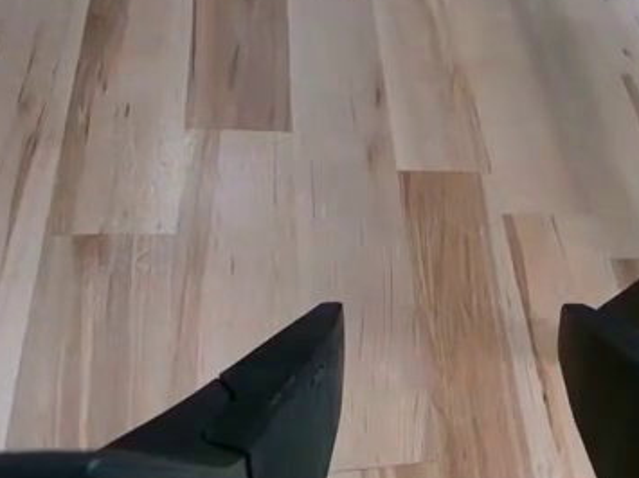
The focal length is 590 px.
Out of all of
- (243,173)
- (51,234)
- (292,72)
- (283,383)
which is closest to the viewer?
(283,383)

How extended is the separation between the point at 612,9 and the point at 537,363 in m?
0.24

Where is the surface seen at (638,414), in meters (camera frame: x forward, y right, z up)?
(0.072, 0.042, -0.023)

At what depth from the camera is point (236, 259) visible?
22.5 cm

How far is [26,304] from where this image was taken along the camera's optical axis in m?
0.21

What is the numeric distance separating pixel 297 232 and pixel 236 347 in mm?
51

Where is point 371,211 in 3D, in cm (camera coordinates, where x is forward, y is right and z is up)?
(24.0, 2.2, 1.2)

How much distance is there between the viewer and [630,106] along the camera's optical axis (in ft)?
0.94

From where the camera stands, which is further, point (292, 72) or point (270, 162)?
point (292, 72)

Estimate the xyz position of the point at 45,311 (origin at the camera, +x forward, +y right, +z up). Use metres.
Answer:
(0.209, -0.090, -0.024)

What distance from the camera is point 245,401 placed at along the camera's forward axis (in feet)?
0.23

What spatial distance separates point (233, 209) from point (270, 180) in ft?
0.07

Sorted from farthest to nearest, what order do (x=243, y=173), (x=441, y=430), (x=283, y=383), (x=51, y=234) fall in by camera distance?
(x=243, y=173) → (x=51, y=234) → (x=441, y=430) → (x=283, y=383)

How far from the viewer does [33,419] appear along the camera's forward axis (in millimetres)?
193

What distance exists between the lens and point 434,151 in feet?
0.85

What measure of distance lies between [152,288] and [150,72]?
4.01 inches

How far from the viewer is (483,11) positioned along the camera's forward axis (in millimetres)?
308

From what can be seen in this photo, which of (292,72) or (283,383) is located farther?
(292,72)

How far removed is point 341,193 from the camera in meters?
0.24

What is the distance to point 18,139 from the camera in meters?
0.24

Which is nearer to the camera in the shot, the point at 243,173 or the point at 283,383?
the point at 283,383

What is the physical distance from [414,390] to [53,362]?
0.397ft

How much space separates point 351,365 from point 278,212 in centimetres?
6.8
